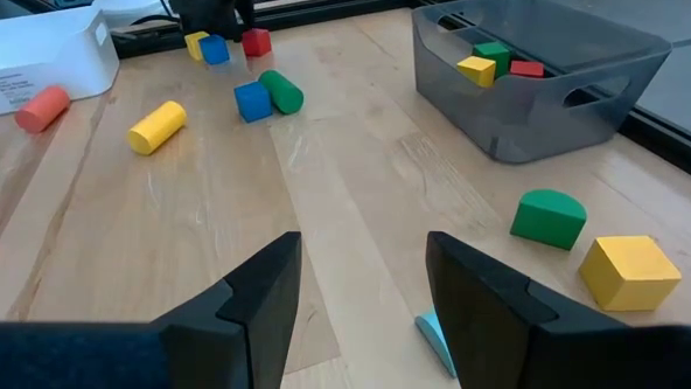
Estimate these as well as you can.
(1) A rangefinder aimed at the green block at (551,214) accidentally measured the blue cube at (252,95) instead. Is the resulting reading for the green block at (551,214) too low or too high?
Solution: too high
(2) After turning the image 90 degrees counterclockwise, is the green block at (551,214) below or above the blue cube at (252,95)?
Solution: above
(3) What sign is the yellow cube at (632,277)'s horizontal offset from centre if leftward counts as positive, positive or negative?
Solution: negative
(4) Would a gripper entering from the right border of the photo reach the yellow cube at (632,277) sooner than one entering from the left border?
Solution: yes
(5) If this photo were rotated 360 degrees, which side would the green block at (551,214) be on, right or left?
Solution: right
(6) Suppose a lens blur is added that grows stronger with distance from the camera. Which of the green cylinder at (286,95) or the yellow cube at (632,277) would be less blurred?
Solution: the yellow cube
